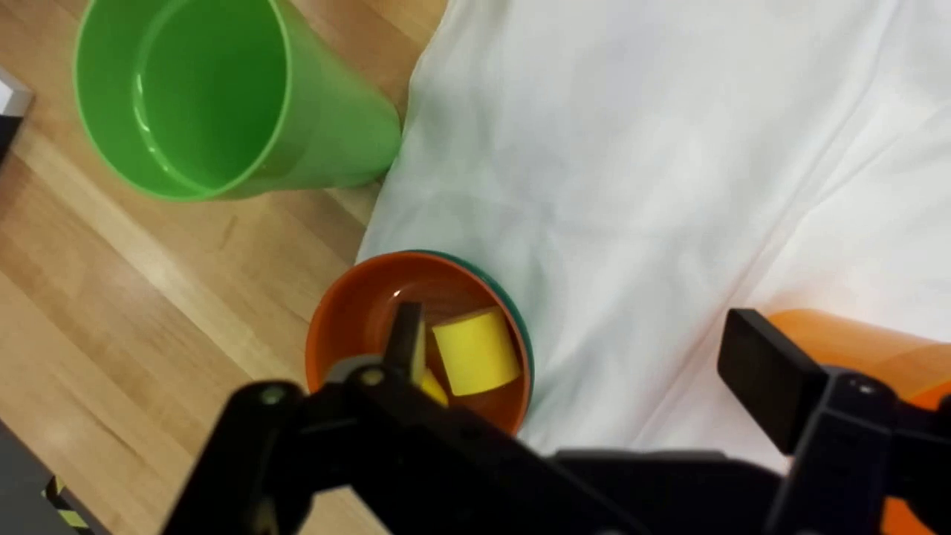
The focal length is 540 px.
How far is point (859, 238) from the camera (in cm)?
27.9
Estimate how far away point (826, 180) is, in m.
0.277
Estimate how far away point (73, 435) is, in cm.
39.9
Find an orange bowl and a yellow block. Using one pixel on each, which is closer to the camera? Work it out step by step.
Orange bowl: at (411, 276), depth ~ 30.8 cm
Yellow block: at (480, 361), depth ~ 27.0 cm
Compare the depths: 27.0 < 30.8
Answer: yellow block
